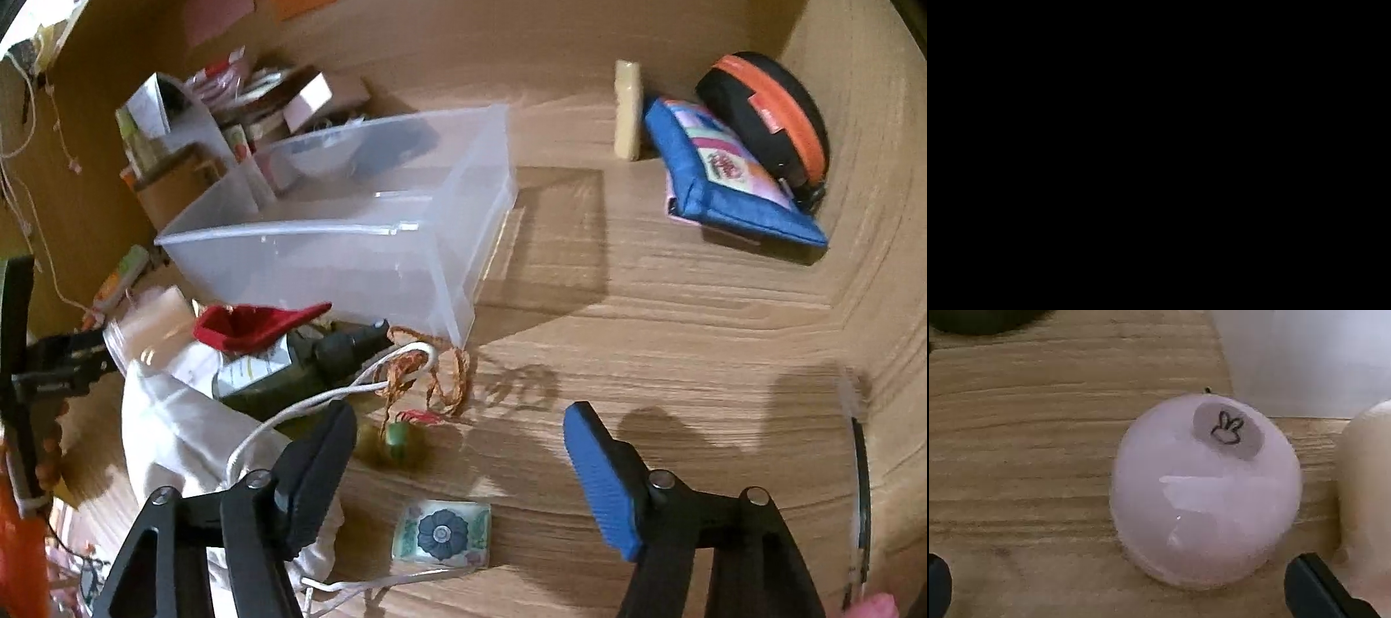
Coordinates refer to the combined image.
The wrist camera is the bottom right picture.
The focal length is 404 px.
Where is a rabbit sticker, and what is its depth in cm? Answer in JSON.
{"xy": [1227, 430], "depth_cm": 11.0}
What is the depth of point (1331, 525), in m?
0.142
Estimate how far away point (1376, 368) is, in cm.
14.5
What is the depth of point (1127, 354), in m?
0.197
